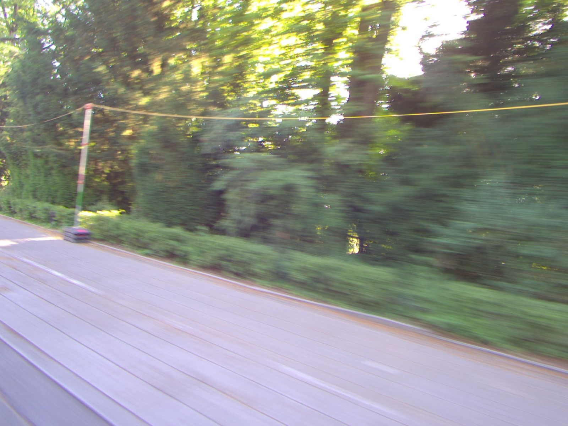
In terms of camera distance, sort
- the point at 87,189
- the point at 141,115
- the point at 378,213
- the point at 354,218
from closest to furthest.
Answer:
the point at 378,213
the point at 354,218
the point at 141,115
the point at 87,189

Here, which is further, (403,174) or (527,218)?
(403,174)

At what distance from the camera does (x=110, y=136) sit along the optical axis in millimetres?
11654

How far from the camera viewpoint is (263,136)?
306 inches

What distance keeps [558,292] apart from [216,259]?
218 inches

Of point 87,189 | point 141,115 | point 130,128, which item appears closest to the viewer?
point 141,115

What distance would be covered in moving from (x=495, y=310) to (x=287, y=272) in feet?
11.8

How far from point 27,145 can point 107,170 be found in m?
2.64

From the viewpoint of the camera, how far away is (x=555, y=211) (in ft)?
15.5

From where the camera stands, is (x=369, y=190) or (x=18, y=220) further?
(x=18, y=220)

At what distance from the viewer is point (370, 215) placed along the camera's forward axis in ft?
23.9

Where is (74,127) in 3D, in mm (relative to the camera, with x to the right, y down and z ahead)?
(-7192, -2801, 12126)

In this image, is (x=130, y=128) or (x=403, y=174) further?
(x=130, y=128)

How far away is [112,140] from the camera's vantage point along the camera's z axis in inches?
444

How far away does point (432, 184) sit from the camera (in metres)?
6.10

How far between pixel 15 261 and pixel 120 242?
2.90 m

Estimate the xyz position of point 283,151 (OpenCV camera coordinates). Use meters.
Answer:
(0.00, -1.41, 8.39)

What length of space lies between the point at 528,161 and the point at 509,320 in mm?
2270

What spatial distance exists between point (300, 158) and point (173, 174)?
3.32 metres

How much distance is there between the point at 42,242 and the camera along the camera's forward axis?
28.5ft

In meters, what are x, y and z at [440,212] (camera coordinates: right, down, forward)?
(2.70, -0.01, 6.05)

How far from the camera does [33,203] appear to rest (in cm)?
1264

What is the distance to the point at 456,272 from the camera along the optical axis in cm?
583
